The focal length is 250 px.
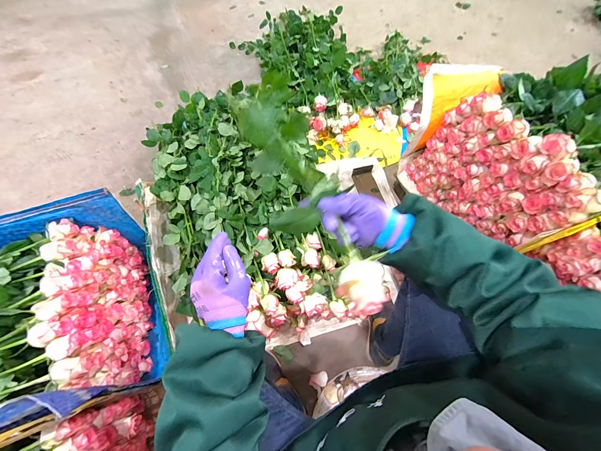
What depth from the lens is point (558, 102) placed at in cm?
67.6

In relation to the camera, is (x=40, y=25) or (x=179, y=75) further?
(x=40, y=25)

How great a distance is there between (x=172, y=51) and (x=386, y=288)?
1.746 meters

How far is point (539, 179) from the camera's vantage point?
0.570 meters

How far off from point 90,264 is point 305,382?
62.7cm

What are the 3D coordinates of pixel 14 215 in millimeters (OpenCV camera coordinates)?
(-647, -22, 577)

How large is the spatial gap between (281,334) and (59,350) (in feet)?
1.699

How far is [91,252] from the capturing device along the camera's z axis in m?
0.608

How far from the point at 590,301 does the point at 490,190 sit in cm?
45.4

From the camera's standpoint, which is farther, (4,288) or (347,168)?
(347,168)

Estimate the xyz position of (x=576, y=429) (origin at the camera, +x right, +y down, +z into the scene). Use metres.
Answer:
(0.189, 0.140, 0.175)

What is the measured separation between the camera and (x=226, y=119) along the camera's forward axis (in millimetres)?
963

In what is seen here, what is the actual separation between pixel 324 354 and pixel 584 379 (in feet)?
2.223

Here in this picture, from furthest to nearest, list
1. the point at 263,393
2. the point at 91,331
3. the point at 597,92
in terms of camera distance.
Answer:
the point at 597,92, the point at 91,331, the point at 263,393

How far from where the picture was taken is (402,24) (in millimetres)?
1791

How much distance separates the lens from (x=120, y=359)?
55.7cm

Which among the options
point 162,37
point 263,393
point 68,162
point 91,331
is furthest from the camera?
point 162,37

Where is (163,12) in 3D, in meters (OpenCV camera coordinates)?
(-0.917, -1.430, 1.712)

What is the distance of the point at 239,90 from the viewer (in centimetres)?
98.6

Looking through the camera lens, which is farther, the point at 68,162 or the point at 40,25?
the point at 40,25

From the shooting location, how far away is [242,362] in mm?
326

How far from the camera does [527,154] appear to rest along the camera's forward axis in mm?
579

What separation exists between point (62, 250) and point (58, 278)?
6.6 cm
